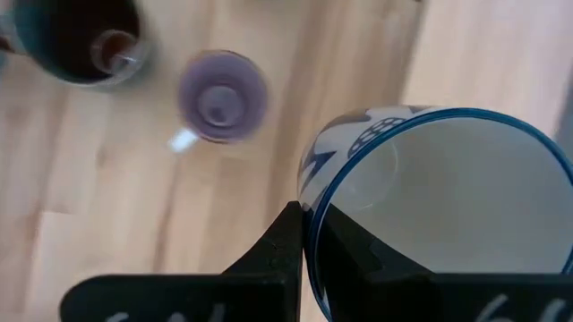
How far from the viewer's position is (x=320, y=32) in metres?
0.389

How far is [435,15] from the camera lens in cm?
26.6

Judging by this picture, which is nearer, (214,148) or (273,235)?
(273,235)

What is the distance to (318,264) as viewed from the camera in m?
0.091

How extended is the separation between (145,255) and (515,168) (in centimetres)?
38.4

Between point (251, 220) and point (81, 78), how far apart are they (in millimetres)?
248

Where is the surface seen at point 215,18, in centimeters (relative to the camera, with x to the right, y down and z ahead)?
(-8.5, -17.7, 35.3)

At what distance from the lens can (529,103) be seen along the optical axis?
307 mm

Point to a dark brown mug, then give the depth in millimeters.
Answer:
(76, 37), 295 millimeters

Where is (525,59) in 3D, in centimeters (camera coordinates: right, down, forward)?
(25.0, -10.7, 29.9)

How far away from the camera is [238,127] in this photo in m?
0.286

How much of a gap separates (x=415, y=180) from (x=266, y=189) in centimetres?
25.2

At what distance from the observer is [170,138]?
357 mm

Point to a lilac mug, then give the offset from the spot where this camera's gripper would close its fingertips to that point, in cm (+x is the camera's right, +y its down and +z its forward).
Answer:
(221,97), offset (-7.4, -8.4, 18.1)

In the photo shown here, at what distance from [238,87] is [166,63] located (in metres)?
0.119

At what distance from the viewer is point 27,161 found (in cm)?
32.1

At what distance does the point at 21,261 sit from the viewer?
0.332 m

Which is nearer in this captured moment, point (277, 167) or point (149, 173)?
point (149, 173)

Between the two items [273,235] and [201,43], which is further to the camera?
[201,43]
